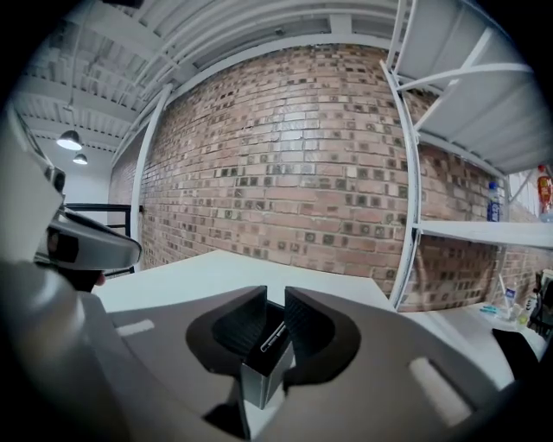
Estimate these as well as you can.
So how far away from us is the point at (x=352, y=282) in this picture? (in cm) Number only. 45.6
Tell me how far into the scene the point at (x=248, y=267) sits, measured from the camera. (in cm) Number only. 55.0
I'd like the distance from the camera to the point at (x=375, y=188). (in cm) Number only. 48.3
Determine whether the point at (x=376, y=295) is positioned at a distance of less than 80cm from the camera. Yes
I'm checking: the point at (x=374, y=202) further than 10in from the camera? Yes
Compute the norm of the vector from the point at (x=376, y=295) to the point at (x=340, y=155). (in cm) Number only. 58.0
